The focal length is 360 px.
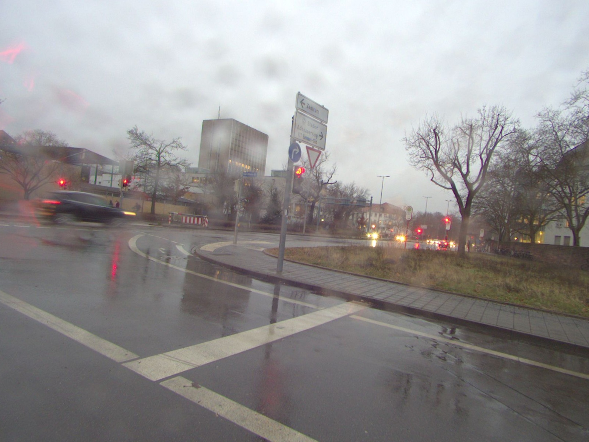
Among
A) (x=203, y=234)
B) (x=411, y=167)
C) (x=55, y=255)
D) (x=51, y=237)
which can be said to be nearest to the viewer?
(x=55, y=255)

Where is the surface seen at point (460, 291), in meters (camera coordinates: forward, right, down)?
(10.40, 4.79, 1.96)

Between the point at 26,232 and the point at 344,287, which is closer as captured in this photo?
the point at 344,287

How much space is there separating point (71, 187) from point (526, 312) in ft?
172

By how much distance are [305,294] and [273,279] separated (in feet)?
6.14

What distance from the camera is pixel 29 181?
48272 millimetres

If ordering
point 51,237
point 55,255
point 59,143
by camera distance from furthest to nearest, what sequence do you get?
point 59,143
point 51,237
point 55,255

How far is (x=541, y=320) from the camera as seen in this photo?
813 centimetres

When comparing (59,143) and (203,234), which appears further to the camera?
(59,143)

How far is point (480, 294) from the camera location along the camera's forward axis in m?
10.2

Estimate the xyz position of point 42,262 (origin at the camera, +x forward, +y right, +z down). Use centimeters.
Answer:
(815, -565, 91)

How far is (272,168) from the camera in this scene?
37.4ft

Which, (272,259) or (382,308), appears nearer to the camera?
(382,308)

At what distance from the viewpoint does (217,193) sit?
230ft

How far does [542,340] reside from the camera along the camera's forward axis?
22.3 ft

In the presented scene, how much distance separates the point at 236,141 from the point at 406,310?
21.9 ft

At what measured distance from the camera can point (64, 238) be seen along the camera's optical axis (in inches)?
516

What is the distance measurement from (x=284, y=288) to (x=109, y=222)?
14527 millimetres

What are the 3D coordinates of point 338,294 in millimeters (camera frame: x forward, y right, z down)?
(9071, 1093, 1763)

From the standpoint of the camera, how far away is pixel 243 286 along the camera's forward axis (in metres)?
8.65

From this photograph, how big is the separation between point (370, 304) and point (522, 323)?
3.19m

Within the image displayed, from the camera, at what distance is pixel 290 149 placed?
1097cm

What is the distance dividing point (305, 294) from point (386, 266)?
5.42m
